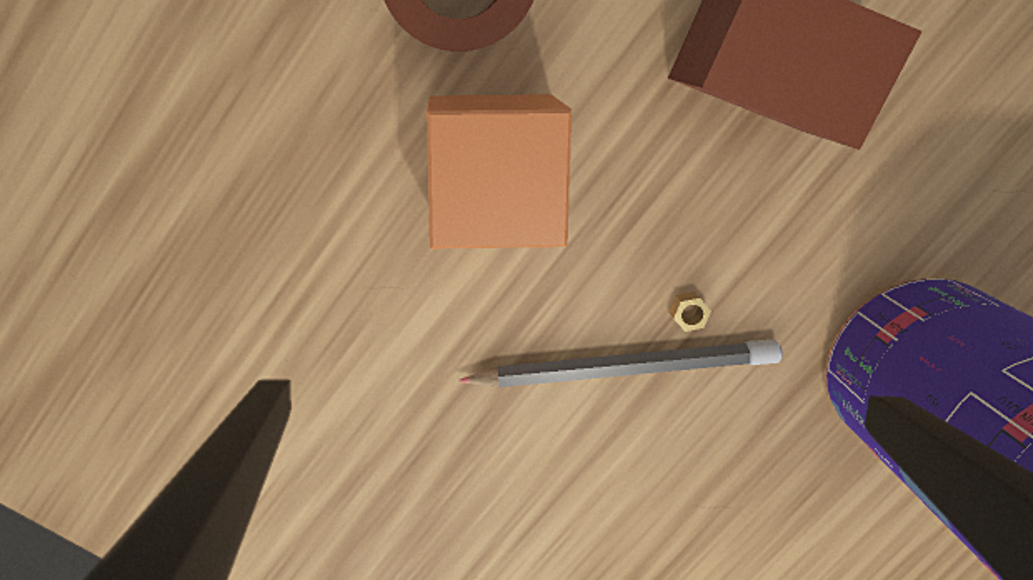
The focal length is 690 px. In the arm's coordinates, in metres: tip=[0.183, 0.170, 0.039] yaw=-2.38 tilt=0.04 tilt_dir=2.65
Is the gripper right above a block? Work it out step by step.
Block: at (499, 170)
Where the gripper would land: (517, 224)
Offset right in the image ≈ -0.007 m
Offset up in the image ≈ 0.016 m
Image right, in the arm's axes = (cos(yaw), sin(yaw)) = (cos(-2.38), sin(-2.38)) = (-0.724, -0.690)
Image up, in the arm's axes = (-sin(yaw), cos(yaw)) = (0.690, -0.724)
Move = offset right · image right + offset up · image up = -0.007 · (-0.724, -0.690) + 0.016 · (0.690, -0.724) = (0.016, -0.007) m
New position = tip + move = (0.183, 0.170) + (0.016, -0.007) = (0.199, 0.163) m
Length of the move = √(0.016² + (-0.007)²) = 0.017 m
Lined up (within 0.02 m)? 0.017 < 0.02, so yes
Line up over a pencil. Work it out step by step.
Pencil: at (630, 364)
Where the gripper would land: (517, 224)
Offset right in the image ≈ 0.052 m
Offset up in the image ≈ -0.067 m
Image right, in the arm's axes = (cos(yaw), sin(yaw)) = (cos(-2.38), sin(-2.38)) = (-0.724, -0.690)
Image up, in the arm's axes = (-sin(yaw), cos(yaw)) = (0.690, -0.724)
Move = offset right · image right + offset up · image up = 0.052 · (-0.724, -0.690) + (-0.067) · (0.690, -0.724) = (-0.084, 0.013) m
New position = tip + move = (0.183, 0.170) + (-0.084, 0.013) = (0.099, 0.183) m
Length of the move = √((-0.084)² + 0.013²) = 0.085 m
Lined up already (within 0.02 m)? 0.085 ≥ 0.02, so no
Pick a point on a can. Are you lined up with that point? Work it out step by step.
Can: at (952, 372)
Where the gripper would land: (517, 224)
Offset right in the image ≈ 0.141 m
Offset up in the image ≈ -0.043 m
Image right, in the arm's axes = (cos(yaw), sin(yaw)) = (cos(-2.38), sin(-2.38)) = (-0.724, -0.690)
Image up, in the arm's axes = (-sin(yaw), cos(yaw)) = (0.690, -0.724)
Move = offset right · image right + offset up · image up = 0.141 · (-0.724, -0.690) + (-0.043) · (0.690, -0.724) = (-0.132, -0.066) m
New position = tip + move = (0.183, 0.170) + (-0.132, -0.066) = (0.051, 0.104) m
Length of the move = √((-0.132)² + (-0.066)²) = 0.148 m
Lined up (within 0.02 m)? 0.148 ≥ 0.02, so no
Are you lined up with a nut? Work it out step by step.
Nut: at (692, 320)
Where the gripper would land: (517, 224)
Offset right in the image ≈ 0.075 m
Offset up in the image ≈ -0.051 m
Image right, in the arm's axes = (cos(yaw), sin(yaw)) = (cos(-2.38), sin(-2.38)) = (-0.724, -0.690)
Image up, in the arm's axes = (-sin(yaw), cos(yaw)) = (0.690, -0.724)
Move = offset right · image right + offset up · image up = 0.075 · (-0.724, -0.690) + (-0.051) · (0.690, -0.724) = (-0.089, -0.015) m
New position = tip + move = (0.183, 0.170) + (-0.089, -0.015) = (0.094, 0.155) m
Length of the move = √((-0.089)² + (-0.015)²) = 0.090 m
Lined up (within 0.02 m)? 0.090 ≥ 0.02, so no
